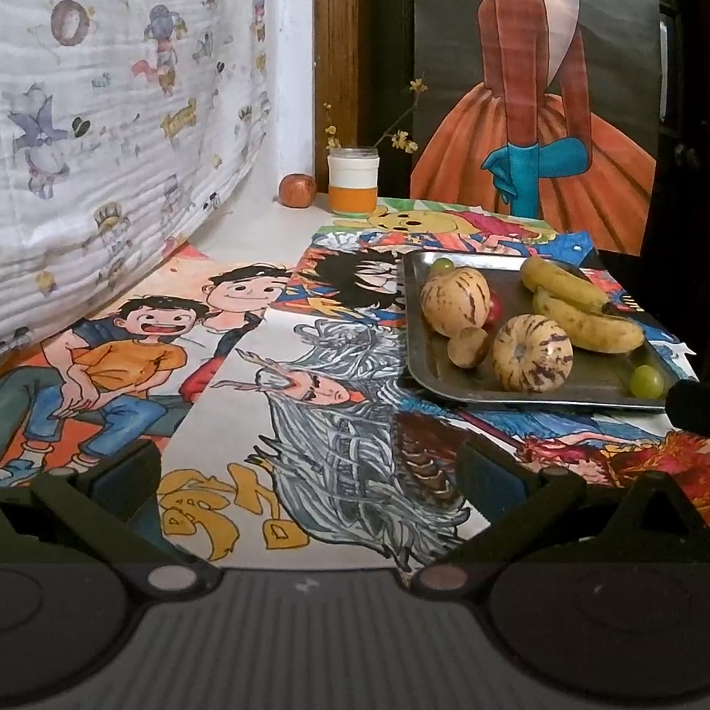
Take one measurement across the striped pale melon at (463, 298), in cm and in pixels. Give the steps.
Real size ≈ 5.3 cm
Opposite edges: (422, 312), (489, 291)
Size in the image = sqrt((489 - 422)^2 + (312 - 291)^2) = 70 px
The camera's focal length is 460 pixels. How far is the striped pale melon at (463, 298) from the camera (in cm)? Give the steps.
Distance = focal length * real size / size in the image = 460 * 5.3 / 70 = 34.8 cm
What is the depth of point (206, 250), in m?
0.558
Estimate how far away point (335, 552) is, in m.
0.159
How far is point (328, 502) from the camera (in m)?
0.185
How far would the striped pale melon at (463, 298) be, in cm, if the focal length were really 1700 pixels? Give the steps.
Distance = focal length * real size / size in the image = 1700 * 5.3 / 70 = 128.7 cm
